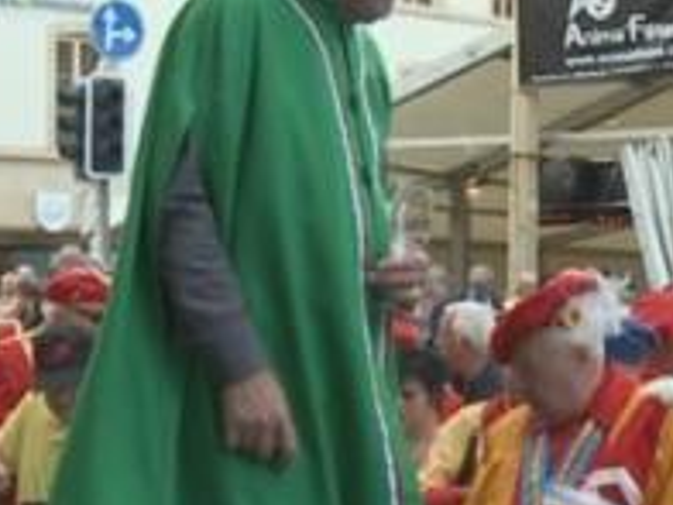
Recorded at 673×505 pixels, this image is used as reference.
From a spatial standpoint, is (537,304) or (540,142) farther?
(540,142)

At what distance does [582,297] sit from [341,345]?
149 centimetres

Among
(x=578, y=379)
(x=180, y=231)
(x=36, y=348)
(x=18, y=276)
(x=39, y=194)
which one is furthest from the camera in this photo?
(x=39, y=194)

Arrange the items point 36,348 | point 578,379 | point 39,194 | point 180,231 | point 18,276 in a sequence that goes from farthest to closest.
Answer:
1. point 39,194
2. point 18,276
3. point 36,348
4. point 578,379
5. point 180,231

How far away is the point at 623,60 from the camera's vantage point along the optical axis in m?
15.5

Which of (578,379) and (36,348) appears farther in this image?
(36,348)

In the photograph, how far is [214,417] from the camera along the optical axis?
9.76ft

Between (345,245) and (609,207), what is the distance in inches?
612

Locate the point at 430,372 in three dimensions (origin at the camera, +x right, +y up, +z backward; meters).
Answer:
(0.32, -0.41, -6.67)

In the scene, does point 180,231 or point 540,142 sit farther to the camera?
point 540,142

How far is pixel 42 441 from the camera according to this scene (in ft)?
18.8

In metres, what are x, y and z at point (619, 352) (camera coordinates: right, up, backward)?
(0.82, -0.29, -5.68)

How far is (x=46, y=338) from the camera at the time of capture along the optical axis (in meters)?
6.06

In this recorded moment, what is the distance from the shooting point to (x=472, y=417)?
5.57m

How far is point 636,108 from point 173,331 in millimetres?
15825

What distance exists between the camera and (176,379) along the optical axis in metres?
2.99

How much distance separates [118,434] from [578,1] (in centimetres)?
1321

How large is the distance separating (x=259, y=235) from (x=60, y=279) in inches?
164

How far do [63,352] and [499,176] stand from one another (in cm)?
1351

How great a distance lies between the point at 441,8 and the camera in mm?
39839

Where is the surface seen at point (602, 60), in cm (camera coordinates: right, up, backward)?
(211, 153, -1559)

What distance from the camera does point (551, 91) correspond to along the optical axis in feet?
57.8

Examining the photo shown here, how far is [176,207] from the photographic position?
9.75ft
